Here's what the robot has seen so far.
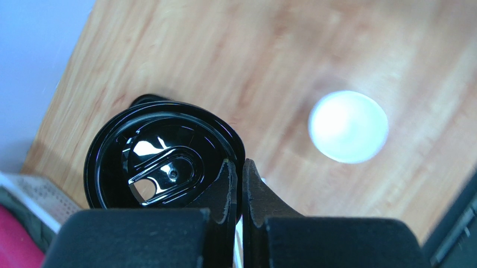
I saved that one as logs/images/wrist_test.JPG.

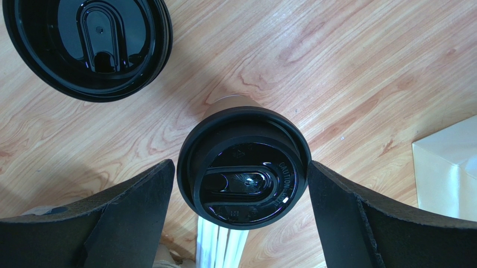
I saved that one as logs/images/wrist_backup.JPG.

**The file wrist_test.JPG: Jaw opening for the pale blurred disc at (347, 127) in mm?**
97 mm.

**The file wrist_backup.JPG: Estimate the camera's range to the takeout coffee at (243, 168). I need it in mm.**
140 mm.

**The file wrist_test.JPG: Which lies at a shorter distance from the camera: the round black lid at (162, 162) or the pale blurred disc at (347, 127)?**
The round black lid.

